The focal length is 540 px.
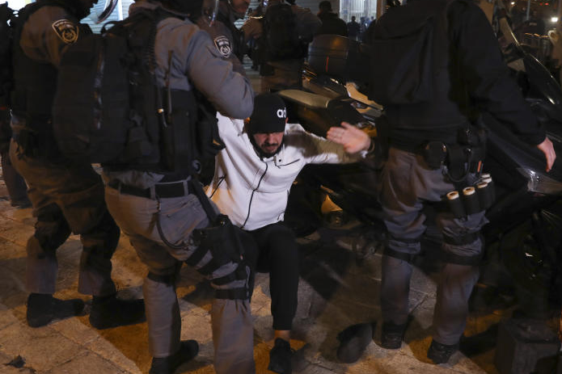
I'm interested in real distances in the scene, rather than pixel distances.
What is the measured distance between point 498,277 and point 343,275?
1.01 metres

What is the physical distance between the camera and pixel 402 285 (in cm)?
299

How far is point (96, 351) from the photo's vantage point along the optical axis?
2.99 meters

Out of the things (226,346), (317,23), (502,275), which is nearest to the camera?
(226,346)

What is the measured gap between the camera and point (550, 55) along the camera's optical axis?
4.66m

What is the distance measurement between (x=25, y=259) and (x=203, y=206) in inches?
97.1

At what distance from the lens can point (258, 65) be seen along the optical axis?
20.3 feet

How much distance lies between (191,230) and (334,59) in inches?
60.5

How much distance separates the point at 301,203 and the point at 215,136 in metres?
1.85

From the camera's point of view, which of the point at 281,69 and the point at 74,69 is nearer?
the point at 74,69

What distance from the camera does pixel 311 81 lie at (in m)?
4.53

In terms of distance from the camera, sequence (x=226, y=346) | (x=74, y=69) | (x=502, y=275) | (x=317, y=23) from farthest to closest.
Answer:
1. (x=317, y=23)
2. (x=502, y=275)
3. (x=226, y=346)
4. (x=74, y=69)

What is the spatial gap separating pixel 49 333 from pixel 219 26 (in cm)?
220

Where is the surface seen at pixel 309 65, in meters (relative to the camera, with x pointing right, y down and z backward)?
(0.20, -0.86, -3.78)

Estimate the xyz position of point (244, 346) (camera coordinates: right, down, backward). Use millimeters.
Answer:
(-170, 739, -2496)

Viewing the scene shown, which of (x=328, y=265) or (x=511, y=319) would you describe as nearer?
(x=511, y=319)

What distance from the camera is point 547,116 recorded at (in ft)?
10.2

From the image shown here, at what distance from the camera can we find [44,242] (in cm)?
324

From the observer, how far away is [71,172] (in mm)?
3049

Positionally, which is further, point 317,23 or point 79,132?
point 317,23

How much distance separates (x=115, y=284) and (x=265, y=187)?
139cm

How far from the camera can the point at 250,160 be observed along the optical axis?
9.11ft

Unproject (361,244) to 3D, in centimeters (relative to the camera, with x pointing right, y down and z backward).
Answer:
(58, 41, -393)
